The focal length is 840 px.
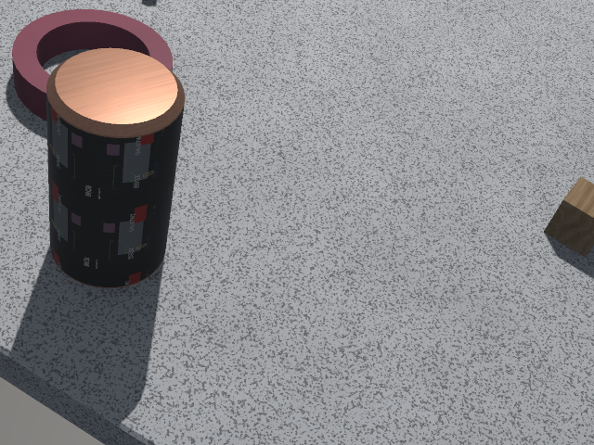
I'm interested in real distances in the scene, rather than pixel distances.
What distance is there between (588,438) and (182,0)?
17.66 inches

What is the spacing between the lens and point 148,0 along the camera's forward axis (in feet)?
2.20

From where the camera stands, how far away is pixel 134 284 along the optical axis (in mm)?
472

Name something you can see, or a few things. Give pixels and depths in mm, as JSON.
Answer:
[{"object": "block", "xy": [583, 216], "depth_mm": 550}, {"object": "can", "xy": [111, 164], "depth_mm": 397}]

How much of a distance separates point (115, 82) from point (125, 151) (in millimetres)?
37

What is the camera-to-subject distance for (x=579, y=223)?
555 millimetres

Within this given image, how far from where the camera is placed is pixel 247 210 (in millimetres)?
534

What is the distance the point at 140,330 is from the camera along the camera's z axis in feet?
1.50

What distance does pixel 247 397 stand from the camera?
442mm

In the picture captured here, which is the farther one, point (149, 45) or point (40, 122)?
point (149, 45)

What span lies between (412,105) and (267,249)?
7.86 inches

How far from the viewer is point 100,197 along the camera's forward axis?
0.41 metres

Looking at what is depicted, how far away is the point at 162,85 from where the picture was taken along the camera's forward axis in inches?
16.14

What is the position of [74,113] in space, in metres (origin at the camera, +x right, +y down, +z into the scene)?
(-0.102, -0.050, 0.385)

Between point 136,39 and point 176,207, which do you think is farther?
point 136,39

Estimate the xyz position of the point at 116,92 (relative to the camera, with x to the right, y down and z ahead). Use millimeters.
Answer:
(-86, -62, 400)

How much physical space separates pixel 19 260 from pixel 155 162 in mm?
120

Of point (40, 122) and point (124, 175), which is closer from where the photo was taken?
point (124, 175)
